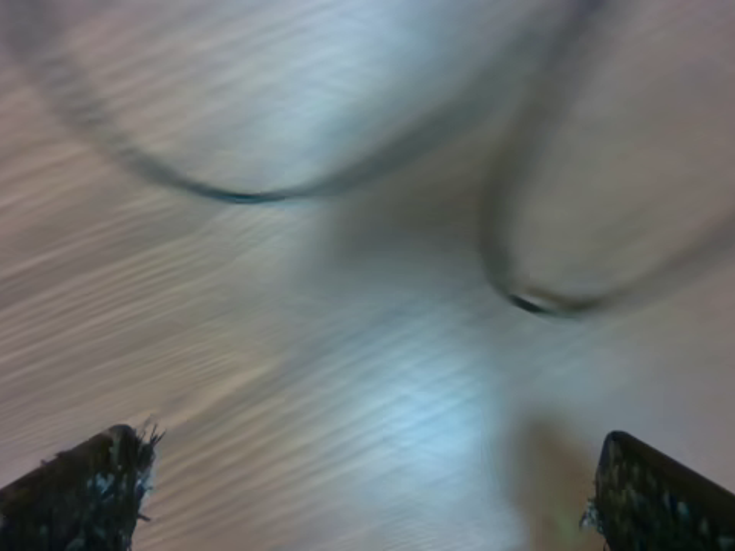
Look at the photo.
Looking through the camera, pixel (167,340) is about 25.0 centimetres away.
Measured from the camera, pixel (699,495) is 6.6 centimetres away.
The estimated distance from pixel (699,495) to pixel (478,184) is 16.5 centimetres.
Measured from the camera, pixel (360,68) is 20.3 centimetres away.
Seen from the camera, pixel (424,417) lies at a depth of 25.7 centimetres.
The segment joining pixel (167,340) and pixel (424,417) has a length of 13.6 centimetres.
